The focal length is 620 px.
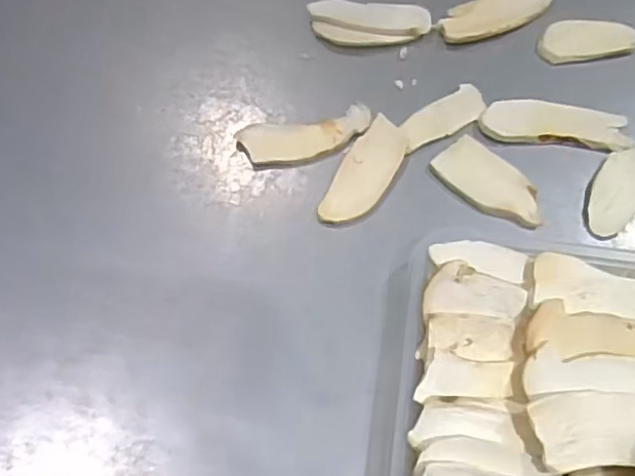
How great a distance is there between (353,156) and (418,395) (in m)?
0.119

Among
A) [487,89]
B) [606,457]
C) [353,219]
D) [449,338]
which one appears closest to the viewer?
[606,457]

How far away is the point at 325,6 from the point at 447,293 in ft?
0.582

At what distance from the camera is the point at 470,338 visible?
0.775 feet

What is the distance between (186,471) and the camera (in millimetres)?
242

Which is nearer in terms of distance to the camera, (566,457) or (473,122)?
(566,457)

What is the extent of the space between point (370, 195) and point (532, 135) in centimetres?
8.6

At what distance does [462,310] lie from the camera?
239 millimetres

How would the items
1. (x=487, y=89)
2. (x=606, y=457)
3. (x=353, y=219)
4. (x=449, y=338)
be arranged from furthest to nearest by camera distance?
1. (x=487, y=89)
2. (x=353, y=219)
3. (x=449, y=338)
4. (x=606, y=457)

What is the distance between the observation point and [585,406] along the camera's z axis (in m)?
0.213

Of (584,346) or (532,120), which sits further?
(532,120)

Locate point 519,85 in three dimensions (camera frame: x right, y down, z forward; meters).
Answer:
(0.105, -0.079, 0.314)

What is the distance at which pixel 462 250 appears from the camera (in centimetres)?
25.1

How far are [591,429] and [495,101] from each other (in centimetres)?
16.5

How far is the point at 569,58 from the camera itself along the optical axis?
315 mm

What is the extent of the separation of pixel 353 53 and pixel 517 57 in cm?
8.7

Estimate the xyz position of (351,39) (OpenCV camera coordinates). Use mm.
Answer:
(18, -105, 326)

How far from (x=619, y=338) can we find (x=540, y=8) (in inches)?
7.52

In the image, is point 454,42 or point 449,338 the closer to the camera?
point 449,338

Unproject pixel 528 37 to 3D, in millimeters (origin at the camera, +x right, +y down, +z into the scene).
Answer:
(113, -107, 322)

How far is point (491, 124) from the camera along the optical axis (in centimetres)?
29.8

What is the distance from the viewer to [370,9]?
331mm

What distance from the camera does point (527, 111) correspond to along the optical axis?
298 millimetres
